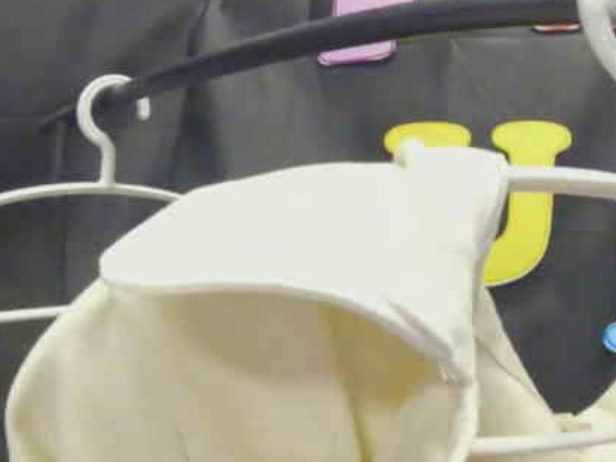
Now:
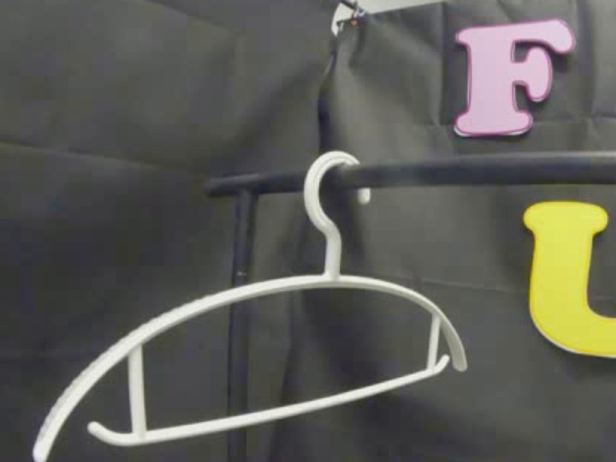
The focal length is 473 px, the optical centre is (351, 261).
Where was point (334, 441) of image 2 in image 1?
hidden
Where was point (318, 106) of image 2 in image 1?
[187, 48]
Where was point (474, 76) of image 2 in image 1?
[338, 7]
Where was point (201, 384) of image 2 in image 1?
hidden
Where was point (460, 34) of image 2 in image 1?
out of view
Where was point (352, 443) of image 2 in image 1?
hidden
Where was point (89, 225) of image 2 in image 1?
out of view
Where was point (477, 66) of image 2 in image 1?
out of view
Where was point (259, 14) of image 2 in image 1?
out of view
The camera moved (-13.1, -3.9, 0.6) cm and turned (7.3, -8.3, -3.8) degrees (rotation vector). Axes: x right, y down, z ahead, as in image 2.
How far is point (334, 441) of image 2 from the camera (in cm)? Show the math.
In image 1: hidden, so can't triangulate
Estimated depth ≈ 92.9 cm
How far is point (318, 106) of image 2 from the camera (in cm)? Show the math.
In image 1: (187, 48)
Lens distortion: too large to triangulate
Estimated depth ≈ 114.5 cm
